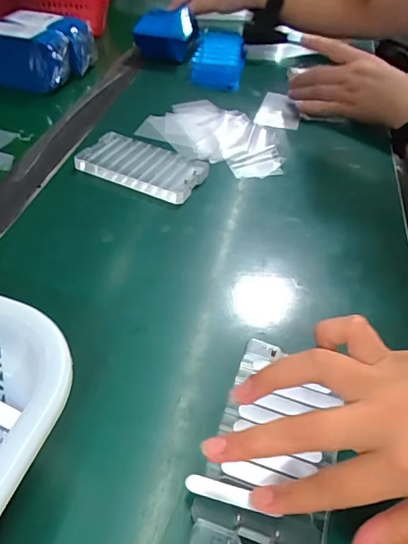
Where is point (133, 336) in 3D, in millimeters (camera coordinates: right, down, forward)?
(-50, 46, 311)

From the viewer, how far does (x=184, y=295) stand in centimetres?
34.7

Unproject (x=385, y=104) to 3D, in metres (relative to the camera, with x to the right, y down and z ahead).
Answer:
(0.219, -0.202, 0.564)

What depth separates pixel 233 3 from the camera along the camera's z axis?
2.560 ft

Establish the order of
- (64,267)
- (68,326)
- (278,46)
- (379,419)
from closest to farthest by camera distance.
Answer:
(379,419)
(68,326)
(64,267)
(278,46)

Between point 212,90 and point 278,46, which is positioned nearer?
point 212,90

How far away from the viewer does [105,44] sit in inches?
31.25

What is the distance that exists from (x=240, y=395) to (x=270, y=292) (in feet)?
0.489

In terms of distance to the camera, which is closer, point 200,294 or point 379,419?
point 379,419

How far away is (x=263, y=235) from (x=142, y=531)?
0.265m

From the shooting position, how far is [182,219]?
1.369ft

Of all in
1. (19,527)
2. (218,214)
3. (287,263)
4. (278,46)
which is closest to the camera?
(19,527)

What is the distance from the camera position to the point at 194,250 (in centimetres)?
38.6

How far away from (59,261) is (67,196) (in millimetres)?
96

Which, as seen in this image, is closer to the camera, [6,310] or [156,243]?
[6,310]

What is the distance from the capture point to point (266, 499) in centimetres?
22.3

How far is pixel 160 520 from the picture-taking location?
0.225 m

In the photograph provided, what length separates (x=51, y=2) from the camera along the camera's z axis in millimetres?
701

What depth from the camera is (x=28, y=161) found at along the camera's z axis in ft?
1.490

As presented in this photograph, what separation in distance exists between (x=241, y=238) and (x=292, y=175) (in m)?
0.128

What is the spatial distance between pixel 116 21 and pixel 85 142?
60.2 centimetres

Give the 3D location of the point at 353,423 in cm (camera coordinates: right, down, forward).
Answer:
(6.8, 6.9, 20.3)

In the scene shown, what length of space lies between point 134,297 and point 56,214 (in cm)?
11.9
